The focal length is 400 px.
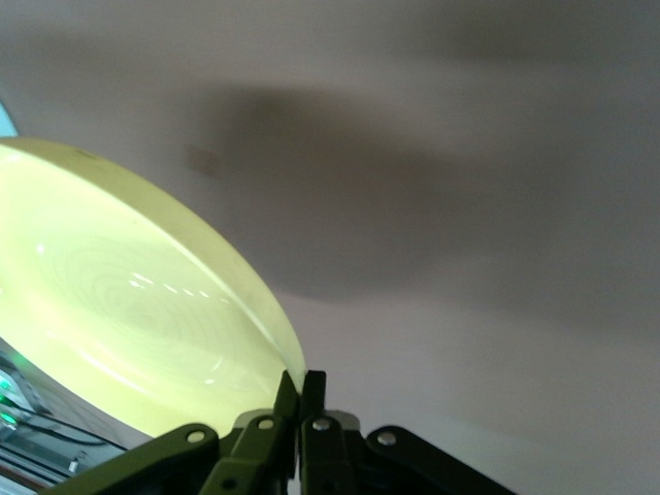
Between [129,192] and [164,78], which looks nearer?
[129,192]

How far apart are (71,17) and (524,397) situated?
474mm

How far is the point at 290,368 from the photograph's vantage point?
137 millimetres

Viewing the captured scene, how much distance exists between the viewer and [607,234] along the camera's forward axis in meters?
0.247

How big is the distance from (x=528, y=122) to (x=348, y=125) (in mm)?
110

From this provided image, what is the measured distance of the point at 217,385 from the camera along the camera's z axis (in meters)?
0.195

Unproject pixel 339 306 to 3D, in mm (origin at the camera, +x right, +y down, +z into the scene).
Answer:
(7, 53, 365)

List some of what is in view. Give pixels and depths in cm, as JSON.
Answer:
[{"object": "yellow plate", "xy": [124, 300], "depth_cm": 17.5}]

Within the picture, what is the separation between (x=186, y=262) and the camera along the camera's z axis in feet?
0.479

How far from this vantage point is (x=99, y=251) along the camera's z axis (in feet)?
0.518

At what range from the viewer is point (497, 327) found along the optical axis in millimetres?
316

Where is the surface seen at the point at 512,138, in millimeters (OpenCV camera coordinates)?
(107, -66, 236)

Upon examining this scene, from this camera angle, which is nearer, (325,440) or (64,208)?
(325,440)

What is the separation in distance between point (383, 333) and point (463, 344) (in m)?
0.070

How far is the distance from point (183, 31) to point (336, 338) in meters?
0.285

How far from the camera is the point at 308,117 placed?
27.2 cm

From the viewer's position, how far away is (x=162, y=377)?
20.4 centimetres

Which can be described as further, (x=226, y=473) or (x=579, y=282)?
(x=579, y=282)
